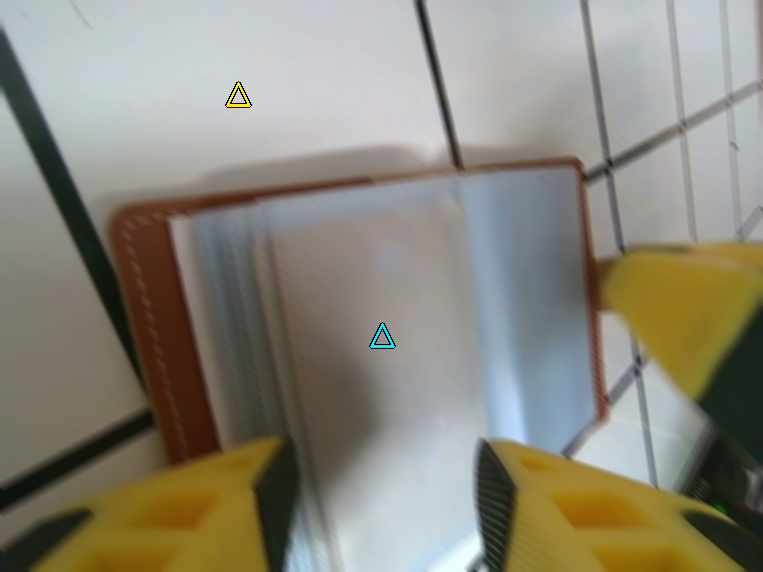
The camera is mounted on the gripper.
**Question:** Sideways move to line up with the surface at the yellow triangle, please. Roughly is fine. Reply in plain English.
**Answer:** Should be 0.03 m to the left.

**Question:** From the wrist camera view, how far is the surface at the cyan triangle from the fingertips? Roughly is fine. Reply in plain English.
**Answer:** Approximately 0.03 m.

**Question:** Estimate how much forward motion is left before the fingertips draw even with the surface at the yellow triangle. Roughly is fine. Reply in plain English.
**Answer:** About 0.04 m, forward only.

